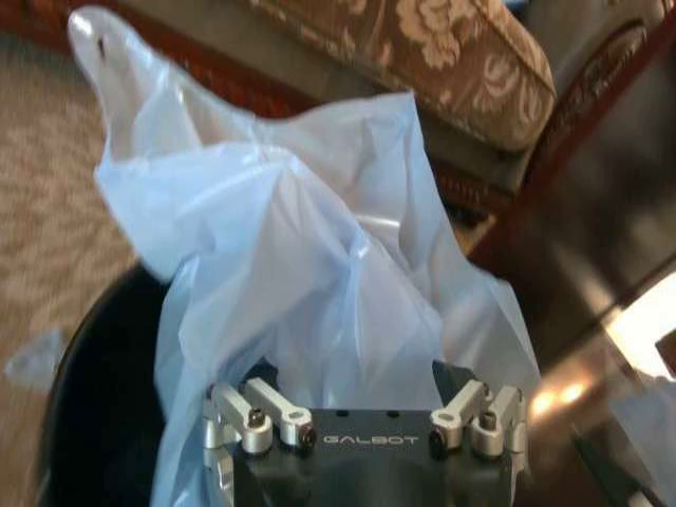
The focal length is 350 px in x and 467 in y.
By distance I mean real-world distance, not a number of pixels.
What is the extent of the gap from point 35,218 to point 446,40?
0.705 m

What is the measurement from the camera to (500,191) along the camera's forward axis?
1.229 m

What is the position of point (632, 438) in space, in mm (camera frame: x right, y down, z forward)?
(361, 171, 426)

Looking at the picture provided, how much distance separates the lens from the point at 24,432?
0.339 m

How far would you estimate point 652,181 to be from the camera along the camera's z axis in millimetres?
452

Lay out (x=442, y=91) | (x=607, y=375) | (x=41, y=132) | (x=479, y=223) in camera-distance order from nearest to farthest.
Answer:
(x=607, y=375) → (x=41, y=132) → (x=442, y=91) → (x=479, y=223)

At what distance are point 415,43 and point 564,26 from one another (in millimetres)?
665

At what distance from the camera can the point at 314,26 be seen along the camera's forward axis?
55.0 centimetres

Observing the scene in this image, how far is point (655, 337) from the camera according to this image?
43.7cm

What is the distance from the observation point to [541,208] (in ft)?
1.798

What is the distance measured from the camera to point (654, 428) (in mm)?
407

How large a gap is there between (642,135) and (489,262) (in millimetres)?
244

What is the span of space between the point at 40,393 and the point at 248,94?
474mm

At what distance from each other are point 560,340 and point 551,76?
77.2cm

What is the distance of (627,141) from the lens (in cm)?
47.3

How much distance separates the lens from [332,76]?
0.716 meters

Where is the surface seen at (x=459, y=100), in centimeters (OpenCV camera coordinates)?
(26.1, -26.1, 76.4)

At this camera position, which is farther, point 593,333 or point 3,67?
point 3,67

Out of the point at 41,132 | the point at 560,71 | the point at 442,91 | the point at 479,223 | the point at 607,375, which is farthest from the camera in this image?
the point at 479,223

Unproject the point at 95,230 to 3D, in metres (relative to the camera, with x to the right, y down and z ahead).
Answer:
(-0.354, -0.028, 0.487)

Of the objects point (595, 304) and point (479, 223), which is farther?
point (479, 223)

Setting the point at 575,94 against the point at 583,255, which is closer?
the point at 583,255

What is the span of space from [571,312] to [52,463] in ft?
1.933
